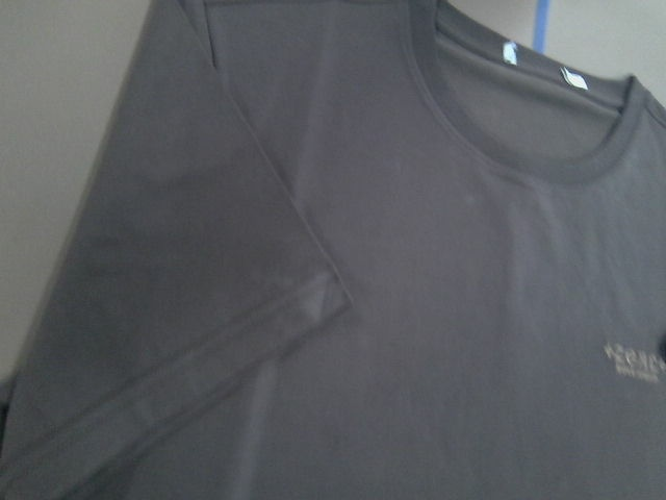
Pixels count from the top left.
Q: Guess how far the point at [581, 39] is from the lens. Report lengths in inches.
A: 14.3
Q: Estimate the true distance between the point at [564, 105] and the point at [137, 181]. Report lengths in inches.
A: 11.4
Q: Checking: how far is the point at [564, 105] from my camera right now? Report lengths in inches.
A: 13.5
